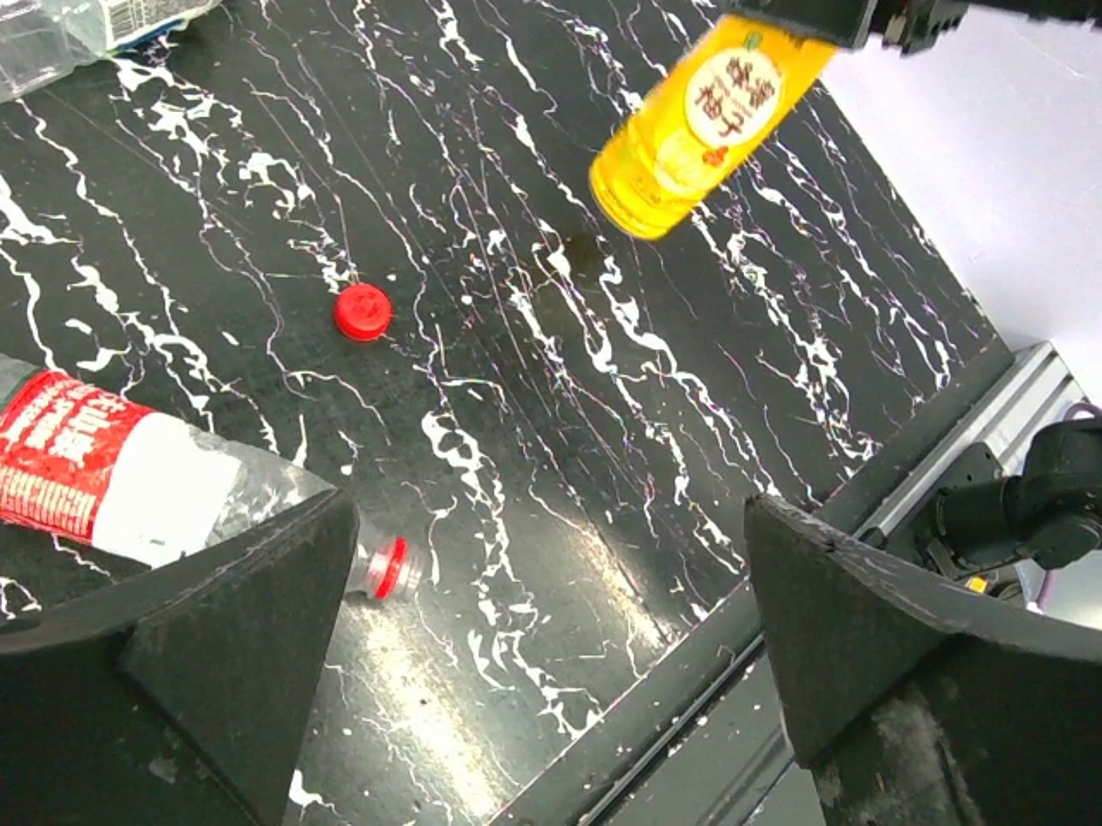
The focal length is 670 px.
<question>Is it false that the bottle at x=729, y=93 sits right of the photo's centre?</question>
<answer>no</answer>
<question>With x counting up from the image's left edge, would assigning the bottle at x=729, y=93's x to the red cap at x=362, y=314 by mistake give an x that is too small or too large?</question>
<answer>too large</answer>
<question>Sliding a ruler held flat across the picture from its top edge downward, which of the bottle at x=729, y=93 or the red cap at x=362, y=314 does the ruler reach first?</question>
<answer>the bottle</answer>
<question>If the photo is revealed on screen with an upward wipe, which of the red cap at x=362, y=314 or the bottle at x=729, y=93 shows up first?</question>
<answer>the red cap</answer>
